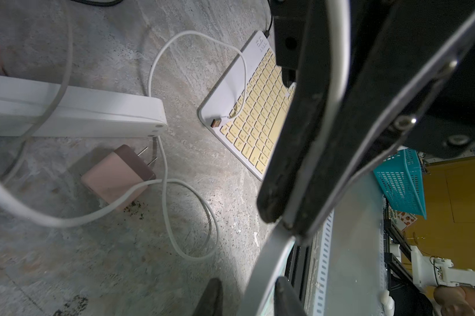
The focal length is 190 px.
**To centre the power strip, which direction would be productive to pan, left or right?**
Left.

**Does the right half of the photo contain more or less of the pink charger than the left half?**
Less.

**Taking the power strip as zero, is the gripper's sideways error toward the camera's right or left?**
Right.

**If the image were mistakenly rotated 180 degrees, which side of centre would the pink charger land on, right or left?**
Right.

